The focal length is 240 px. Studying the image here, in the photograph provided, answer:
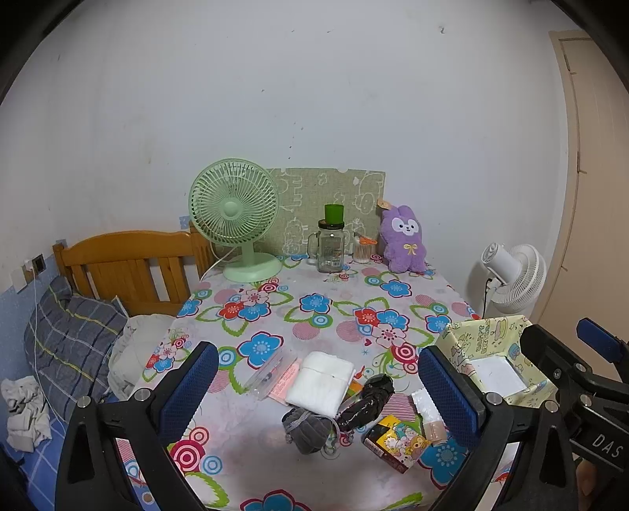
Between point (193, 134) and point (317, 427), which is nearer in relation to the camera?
point (317, 427)

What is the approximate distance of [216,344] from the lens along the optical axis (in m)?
0.420

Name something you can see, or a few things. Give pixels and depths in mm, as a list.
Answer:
- purple plush rabbit (403, 240): 686 mm
- folded white cloth (320, 383): 299 mm
- cartoon-printed pack (395, 442): 234 mm
- grey pouch (309, 429): 250 mm
- flowered tablecloth (315, 322): 490 mm
- green desk fan (236, 220): 522 mm

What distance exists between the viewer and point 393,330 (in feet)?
1.531

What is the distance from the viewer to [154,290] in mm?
822

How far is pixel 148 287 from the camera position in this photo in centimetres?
80.0

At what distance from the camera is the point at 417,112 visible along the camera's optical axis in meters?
0.615

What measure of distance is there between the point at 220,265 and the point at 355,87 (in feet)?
2.335

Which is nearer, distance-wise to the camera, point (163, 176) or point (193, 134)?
point (193, 134)

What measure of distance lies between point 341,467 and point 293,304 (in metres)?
0.377

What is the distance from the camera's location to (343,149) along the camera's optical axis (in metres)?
0.674

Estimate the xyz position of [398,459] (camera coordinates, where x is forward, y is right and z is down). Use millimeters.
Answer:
(210, 94, 215)

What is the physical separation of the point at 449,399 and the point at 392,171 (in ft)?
2.510

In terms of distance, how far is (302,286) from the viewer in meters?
0.624

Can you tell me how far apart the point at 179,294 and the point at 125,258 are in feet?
0.913

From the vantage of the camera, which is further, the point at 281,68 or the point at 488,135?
the point at 488,135

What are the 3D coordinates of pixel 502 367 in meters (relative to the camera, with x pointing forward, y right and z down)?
(0.329, 0.345, 0.173)

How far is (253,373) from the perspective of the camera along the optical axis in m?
0.341
